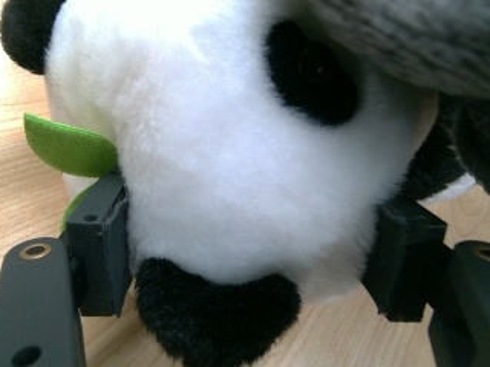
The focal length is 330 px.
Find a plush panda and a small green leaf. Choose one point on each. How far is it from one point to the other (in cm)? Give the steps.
Plush panda: pixel (267, 133), depth ≈ 7.6 cm
Small green leaf: pixel (75, 150), depth ≈ 8.7 cm
Offset across the image ≈ 4.8 cm
Depth offset = 8.7 − 7.6 = 1.1 cm
Distance = √(offset across the image² + depth offset²) = √(4.8² + 1.1²) = 4.9 cm
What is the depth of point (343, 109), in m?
0.079
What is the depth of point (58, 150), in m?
0.088
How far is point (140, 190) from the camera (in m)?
0.080
